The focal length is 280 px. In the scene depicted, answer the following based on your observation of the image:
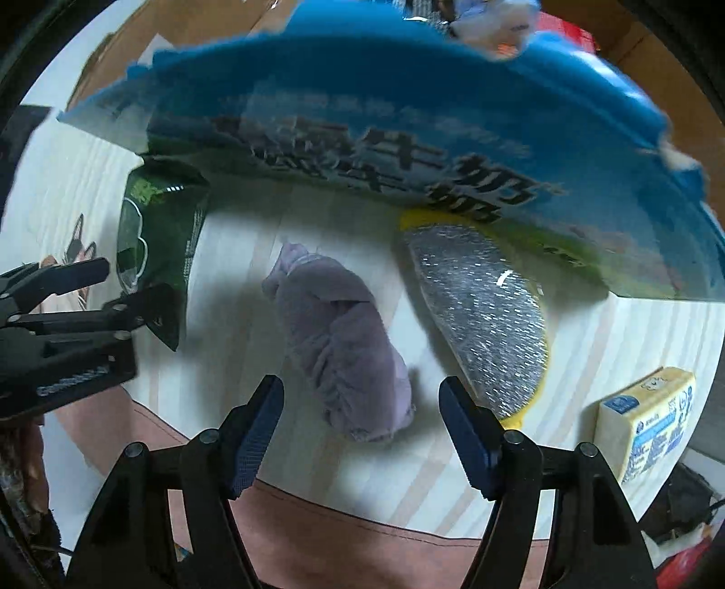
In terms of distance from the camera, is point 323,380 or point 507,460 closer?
point 507,460

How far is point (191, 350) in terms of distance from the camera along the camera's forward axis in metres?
0.165

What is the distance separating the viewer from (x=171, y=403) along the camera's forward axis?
17.4 centimetres

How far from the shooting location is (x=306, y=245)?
0.148 meters

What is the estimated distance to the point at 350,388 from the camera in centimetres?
12.3

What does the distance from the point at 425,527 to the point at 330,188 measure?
237 millimetres

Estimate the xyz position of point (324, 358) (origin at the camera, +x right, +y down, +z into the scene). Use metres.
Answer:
(-0.016, 0.023, 0.126)

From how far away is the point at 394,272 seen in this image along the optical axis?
0.144m

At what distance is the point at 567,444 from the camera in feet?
0.448

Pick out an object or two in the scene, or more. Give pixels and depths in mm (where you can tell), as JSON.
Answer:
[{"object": "yellow tissue pack", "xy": [648, 422]}, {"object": "rolled lilac cloth", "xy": [340, 340], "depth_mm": 123}, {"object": "yellow sponge", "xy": [480, 317], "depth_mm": 123}, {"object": "bag", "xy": [154, 245], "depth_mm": 122}]

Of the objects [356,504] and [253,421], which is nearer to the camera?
[253,421]

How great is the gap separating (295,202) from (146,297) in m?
0.095

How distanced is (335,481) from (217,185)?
208 mm

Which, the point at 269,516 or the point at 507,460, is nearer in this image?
the point at 507,460

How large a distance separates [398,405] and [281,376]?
0.235ft

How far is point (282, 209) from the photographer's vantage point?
5.83 inches

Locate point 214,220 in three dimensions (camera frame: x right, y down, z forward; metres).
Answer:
(-0.092, -0.056, 0.155)

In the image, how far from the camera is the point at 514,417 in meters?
0.124
